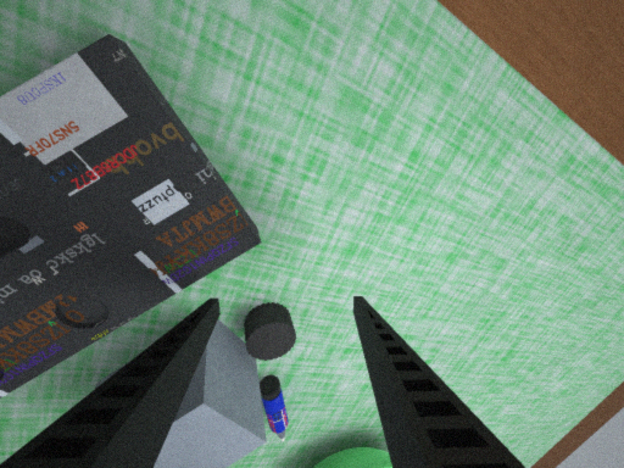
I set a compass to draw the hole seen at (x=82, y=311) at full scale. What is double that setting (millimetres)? about 22 millimeters
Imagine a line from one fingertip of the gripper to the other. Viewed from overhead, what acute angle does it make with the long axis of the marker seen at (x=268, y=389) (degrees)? about 85 degrees
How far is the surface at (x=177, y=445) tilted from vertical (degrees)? about 90 degrees
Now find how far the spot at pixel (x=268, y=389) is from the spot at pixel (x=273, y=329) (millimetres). about 70 millimeters
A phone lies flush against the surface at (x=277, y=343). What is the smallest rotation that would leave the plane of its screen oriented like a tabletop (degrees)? about 0 degrees
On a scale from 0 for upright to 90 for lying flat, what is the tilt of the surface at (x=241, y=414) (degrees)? about 0 degrees
